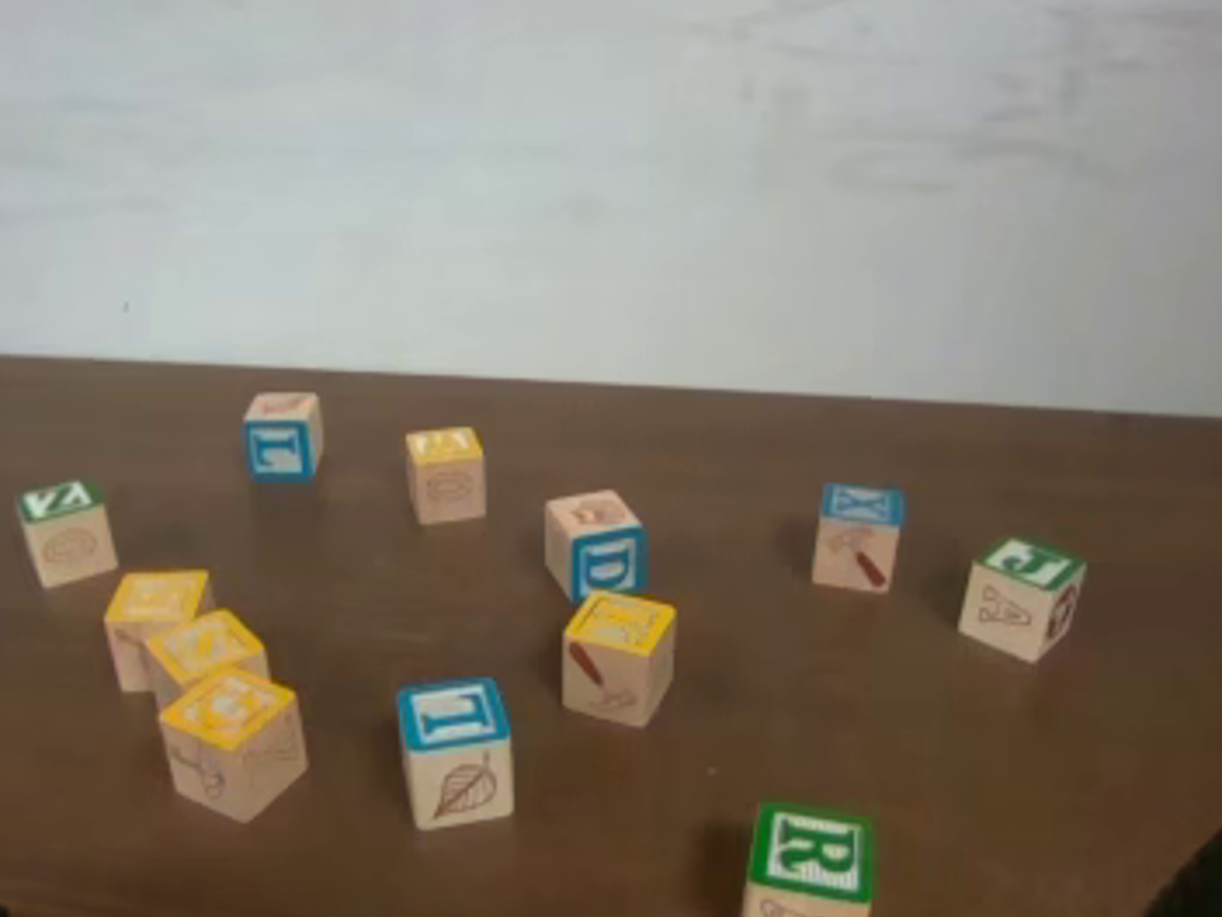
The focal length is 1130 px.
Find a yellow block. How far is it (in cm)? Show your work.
Pixel: (619, 623)
Edge pixels: (578, 613), (663, 631)
Size in the image = sqrt((663 - 578)^2 + (631 - 613)^2) = 87 px
Physical size: about 3.0 cm
Distance = focal length * physical size / size in the image = 1130 * 3.0 / 87 = 39.0 cm
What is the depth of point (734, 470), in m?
0.552
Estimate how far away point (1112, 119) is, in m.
0.541
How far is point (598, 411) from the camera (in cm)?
61.6
